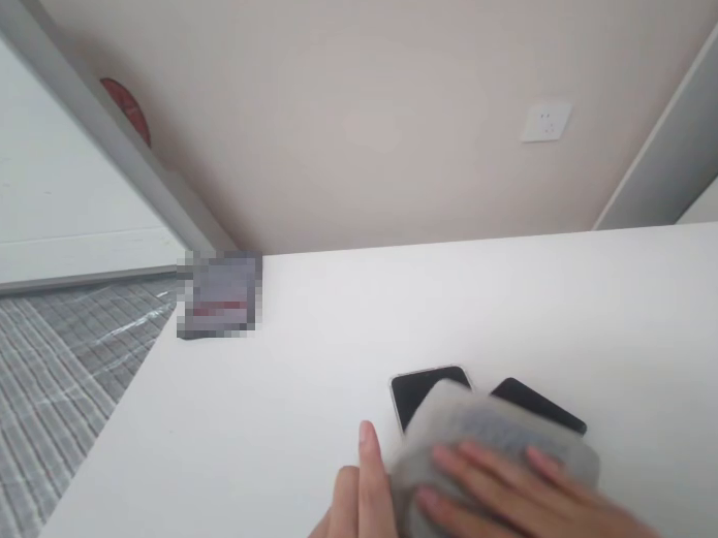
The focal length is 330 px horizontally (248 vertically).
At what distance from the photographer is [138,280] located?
2.492 ft

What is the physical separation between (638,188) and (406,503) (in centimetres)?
91.8

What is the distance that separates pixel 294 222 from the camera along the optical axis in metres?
0.798

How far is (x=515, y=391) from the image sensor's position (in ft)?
0.831

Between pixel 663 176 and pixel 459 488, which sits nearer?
pixel 459 488

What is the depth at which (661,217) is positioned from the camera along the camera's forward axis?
0.669m

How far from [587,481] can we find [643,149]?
0.872 meters

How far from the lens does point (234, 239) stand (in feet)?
2.652

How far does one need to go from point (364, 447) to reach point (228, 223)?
0.720 metres

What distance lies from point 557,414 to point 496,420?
0.049 metres

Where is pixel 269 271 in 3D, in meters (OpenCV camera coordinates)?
(-0.118, 0.005, 0.464)

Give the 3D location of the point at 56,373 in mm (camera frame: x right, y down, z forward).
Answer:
(-490, 230, 606)

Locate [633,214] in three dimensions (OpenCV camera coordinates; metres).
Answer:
(0.668, -0.179, 0.721)

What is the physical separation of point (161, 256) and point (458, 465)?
68.3 centimetres

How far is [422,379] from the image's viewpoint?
0.283 meters

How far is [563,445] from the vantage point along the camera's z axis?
21.3 cm

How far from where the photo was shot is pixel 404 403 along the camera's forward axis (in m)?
0.270

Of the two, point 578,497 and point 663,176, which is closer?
point 578,497

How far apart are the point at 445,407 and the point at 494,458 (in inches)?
2.16

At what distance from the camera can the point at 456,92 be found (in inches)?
25.40
